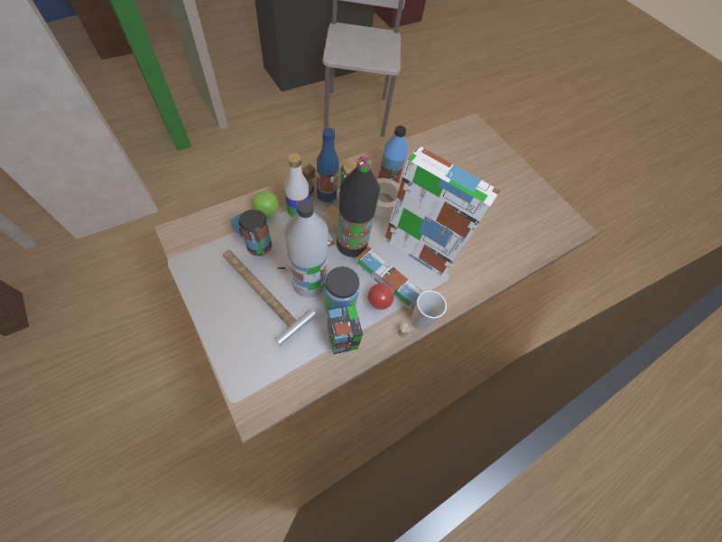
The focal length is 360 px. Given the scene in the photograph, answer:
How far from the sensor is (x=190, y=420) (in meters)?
1.484

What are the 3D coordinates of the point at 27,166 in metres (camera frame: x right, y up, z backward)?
(-1.325, 0.414, -1.429)

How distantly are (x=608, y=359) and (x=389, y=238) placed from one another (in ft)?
2.076

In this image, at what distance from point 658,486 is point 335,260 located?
175.2cm

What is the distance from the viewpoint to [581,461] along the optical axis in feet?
5.140

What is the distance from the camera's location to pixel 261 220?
0.866 m

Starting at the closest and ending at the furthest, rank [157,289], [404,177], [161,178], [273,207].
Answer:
[404,177], [273,207], [157,289], [161,178]

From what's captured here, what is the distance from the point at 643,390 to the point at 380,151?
68.10 inches

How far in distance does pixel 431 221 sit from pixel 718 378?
2023 millimetres

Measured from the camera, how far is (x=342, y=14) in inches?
90.86

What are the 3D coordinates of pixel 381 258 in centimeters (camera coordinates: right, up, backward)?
(5.4, 3.2, -94.9)

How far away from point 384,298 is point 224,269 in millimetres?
418

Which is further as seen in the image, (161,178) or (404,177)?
(161,178)

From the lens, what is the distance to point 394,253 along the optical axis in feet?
3.303

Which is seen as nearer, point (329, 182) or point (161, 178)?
point (329, 182)

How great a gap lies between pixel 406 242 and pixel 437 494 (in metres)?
0.683

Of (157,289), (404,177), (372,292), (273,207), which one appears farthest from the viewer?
(157,289)

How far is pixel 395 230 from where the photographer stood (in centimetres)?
95.9

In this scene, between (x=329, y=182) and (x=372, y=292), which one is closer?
(x=372, y=292)

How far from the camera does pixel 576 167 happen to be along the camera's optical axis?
2.472 metres

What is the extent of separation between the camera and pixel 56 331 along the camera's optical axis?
1.598 metres

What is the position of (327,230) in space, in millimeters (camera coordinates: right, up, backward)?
(-69, 82, -734)

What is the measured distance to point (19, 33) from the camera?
1116 millimetres
